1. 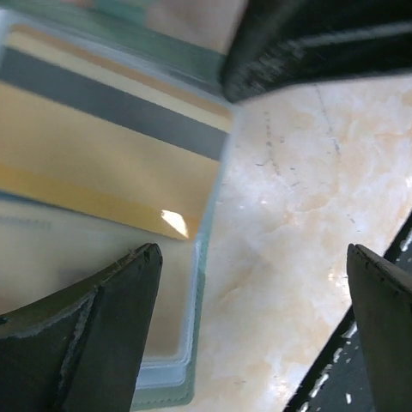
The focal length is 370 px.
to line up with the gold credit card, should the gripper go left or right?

left

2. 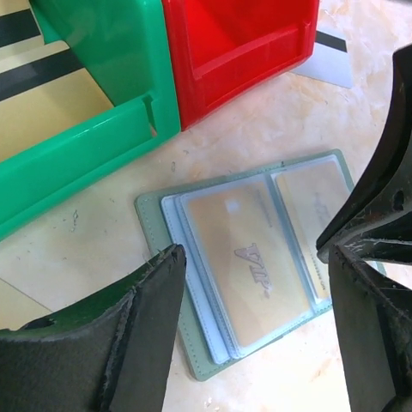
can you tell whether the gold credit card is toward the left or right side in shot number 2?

right

